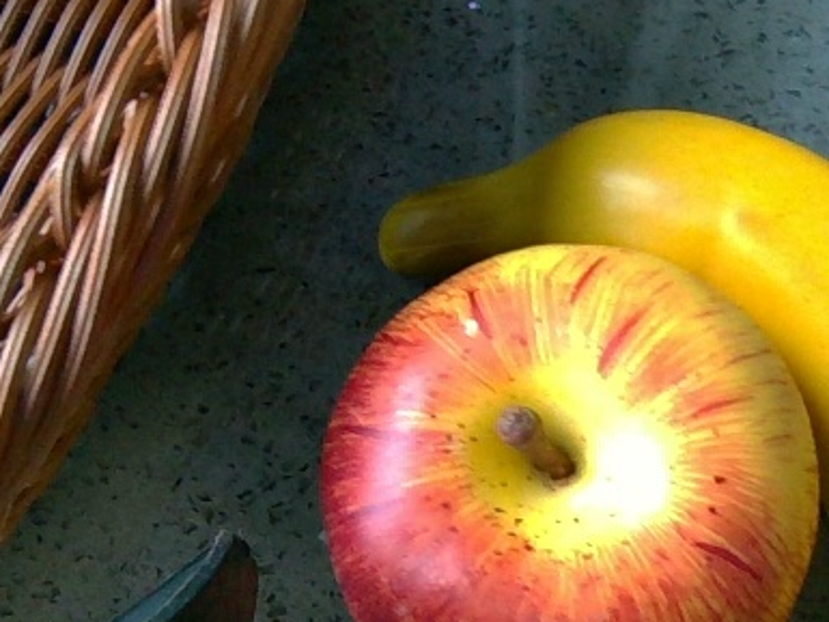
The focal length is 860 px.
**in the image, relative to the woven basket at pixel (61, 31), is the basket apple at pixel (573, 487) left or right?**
right

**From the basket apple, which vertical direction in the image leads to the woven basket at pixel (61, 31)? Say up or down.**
up

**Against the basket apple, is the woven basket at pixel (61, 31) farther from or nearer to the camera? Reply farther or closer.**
farther

